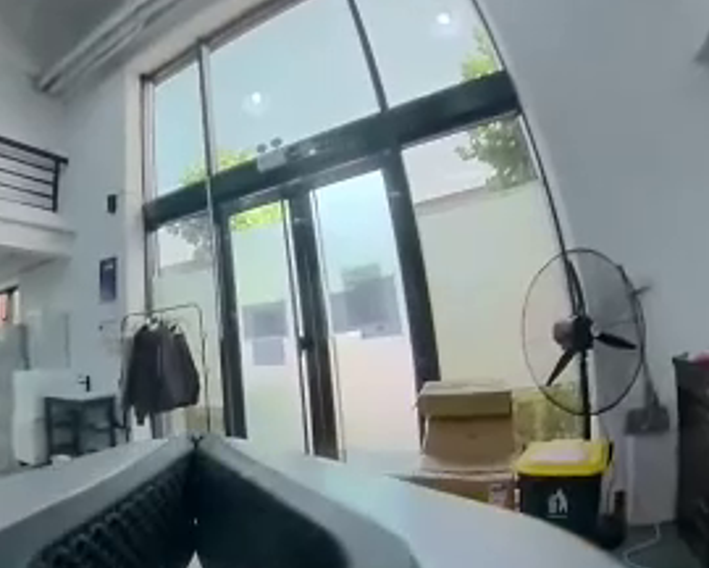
> Quick one: depth of the surface at (187, 166)? In metres, please.
3.38 metres
> Quick one: depth of the surface at (324, 203)? In metres, please.
2.96 metres
> Quick one: depth of the surface at (195, 332)? In metres, please.
3.18 metres
> Quick one: depth of the surface at (263, 38)? In metres, please.
3.23 metres
> Quick one: depth of the surface at (342, 214)? In metres, please.
2.92 metres
> Quick one: depth of the surface at (494, 56)? In metres, please.
2.63 metres
> Distance of the surface at (195, 332) relative to the surface at (342, 214)? In metres, please.
1.57 metres
